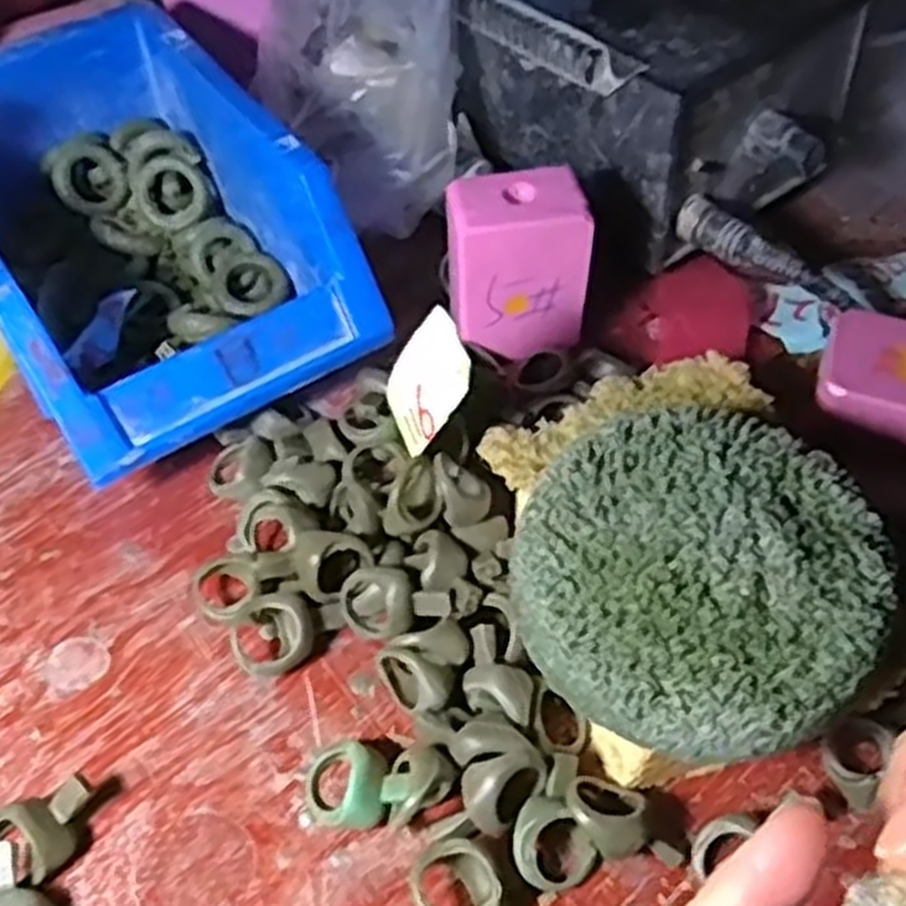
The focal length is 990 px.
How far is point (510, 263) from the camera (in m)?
0.356
